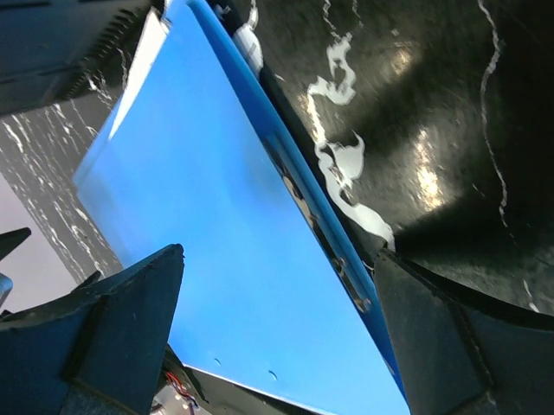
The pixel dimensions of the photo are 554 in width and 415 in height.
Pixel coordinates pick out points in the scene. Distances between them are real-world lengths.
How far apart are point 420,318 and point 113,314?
8.7cm

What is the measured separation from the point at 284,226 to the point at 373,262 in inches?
1.83

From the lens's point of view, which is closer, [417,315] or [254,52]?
[417,315]

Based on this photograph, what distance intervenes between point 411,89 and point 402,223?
5.2 cm

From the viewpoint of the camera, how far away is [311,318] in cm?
19.3

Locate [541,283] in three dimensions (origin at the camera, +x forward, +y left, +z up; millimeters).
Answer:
(111, -87, -24)

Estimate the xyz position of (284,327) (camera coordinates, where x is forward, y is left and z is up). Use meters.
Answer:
(0.217, -0.002, -0.075)

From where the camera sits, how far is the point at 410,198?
0.414 ft

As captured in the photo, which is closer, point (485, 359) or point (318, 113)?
point (485, 359)

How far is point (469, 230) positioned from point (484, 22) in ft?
0.21

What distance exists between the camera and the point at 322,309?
0.596 feet

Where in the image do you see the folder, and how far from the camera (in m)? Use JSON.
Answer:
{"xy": [225, 233], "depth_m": 0.212}

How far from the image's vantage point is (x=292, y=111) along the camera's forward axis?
141 millimetres

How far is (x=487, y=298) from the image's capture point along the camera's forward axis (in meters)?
0.09

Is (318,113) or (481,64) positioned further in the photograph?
(318,113)

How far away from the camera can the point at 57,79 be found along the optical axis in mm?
212

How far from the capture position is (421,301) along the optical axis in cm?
10.1

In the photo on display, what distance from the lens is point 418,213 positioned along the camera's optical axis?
5.01 inches
